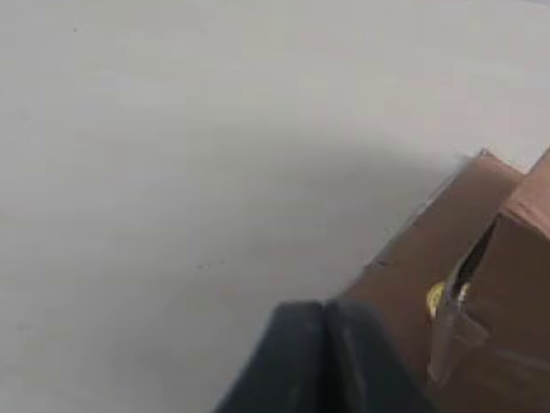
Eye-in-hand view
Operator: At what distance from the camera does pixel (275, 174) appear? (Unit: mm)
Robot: Around 443 mm.
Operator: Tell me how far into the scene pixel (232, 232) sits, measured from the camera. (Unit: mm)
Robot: Maybe 404 mm.
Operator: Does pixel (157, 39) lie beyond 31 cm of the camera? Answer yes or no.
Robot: yes
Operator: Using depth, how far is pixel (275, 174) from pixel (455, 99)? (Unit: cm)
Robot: Close to 15.3 cm.
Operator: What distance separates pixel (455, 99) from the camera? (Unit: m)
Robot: About 0.532 m.
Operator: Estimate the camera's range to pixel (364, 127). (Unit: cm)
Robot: The depth is 48.9 cm.
